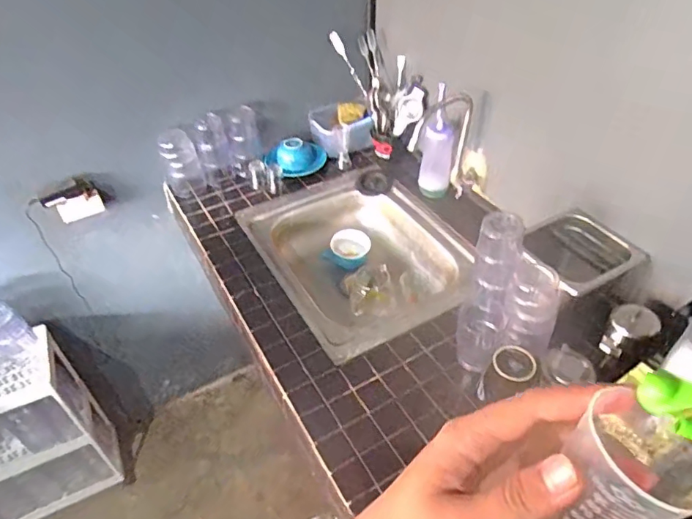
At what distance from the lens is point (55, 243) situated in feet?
3.97

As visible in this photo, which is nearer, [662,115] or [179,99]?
[662,115]

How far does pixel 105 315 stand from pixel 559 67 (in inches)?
52.67

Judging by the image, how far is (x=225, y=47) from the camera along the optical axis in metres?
1.34

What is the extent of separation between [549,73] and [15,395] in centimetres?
149.3

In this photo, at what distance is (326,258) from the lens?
1217 mm

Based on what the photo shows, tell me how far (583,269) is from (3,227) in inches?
53.65

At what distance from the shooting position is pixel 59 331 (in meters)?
1.37

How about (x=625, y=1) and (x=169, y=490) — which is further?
(x=169, y=490)

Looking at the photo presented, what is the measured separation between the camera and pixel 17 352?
132.7 centimetres

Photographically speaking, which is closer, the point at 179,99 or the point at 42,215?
the point at 42,215

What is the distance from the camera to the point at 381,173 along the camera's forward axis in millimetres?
1321

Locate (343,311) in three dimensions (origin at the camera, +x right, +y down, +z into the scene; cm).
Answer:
(-0.5, 11.9, 114.1)

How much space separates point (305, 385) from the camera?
0.85 m

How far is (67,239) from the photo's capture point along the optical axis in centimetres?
122.1

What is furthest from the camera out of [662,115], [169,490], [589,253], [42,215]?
[169,490]

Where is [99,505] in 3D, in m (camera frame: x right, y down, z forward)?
(-0.812, 0.809, 1.641)

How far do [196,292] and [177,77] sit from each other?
685 millimetres

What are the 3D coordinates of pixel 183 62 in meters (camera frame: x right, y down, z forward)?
(-0.412, -0.499, 1.264)

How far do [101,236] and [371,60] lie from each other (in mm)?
849

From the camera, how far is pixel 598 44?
3.462 ft

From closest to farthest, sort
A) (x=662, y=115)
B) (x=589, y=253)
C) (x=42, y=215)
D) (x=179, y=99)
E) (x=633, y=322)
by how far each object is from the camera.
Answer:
1. (x=633, y=322)
2. (x=589, y=253)
3. (x=662, y=115)
4. (x=42, y=215)
5. (x=179, y=99)

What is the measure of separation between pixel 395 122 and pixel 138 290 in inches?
34.74
